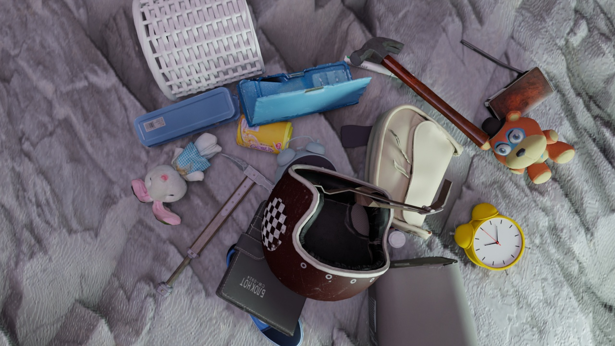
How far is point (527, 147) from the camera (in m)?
0.818
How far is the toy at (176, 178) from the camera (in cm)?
85.2
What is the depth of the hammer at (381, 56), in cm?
85.7
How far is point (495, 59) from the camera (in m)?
0.901
